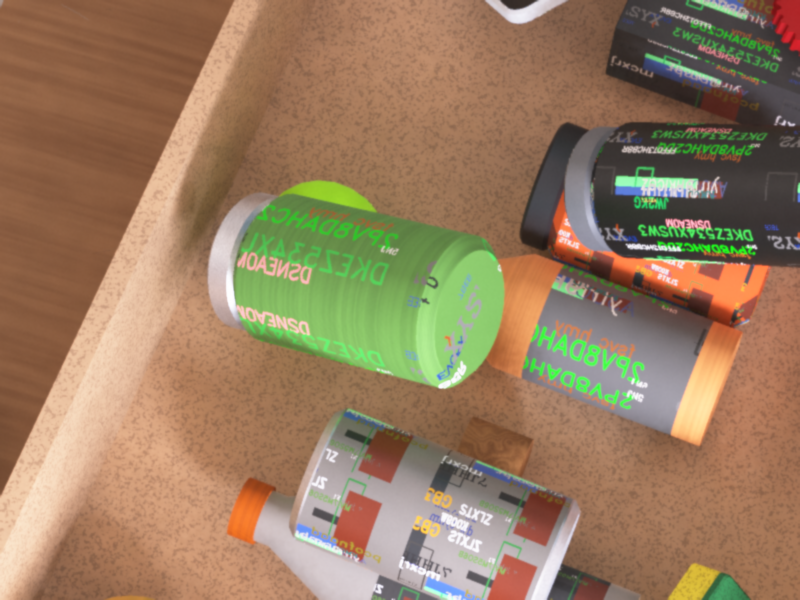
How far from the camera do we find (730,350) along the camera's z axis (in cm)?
146.7

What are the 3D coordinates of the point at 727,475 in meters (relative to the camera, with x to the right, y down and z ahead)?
(0.163, 0.087, 1.506)

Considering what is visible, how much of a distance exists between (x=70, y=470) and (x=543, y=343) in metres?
0.237

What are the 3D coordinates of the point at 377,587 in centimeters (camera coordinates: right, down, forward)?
(-1.1, 13.6, 143.0)

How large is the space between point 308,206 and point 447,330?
97 mm

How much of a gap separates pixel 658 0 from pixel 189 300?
0.283 m

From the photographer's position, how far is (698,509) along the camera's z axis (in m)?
1.500

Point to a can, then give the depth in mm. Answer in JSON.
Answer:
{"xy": [429, 514], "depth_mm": 1367}

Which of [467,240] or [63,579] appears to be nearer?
[467,240]

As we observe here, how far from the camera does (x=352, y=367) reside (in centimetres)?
152.7

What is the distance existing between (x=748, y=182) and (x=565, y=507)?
169 millimetres

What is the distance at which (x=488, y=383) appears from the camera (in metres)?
1.523

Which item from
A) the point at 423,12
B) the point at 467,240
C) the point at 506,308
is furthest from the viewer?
the point at 423,12

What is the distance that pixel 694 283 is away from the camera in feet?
4.864

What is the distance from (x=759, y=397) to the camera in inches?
59.82

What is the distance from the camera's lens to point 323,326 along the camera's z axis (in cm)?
139.2

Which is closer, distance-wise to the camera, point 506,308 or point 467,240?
point 467,240

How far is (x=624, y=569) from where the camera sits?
58.64 inches
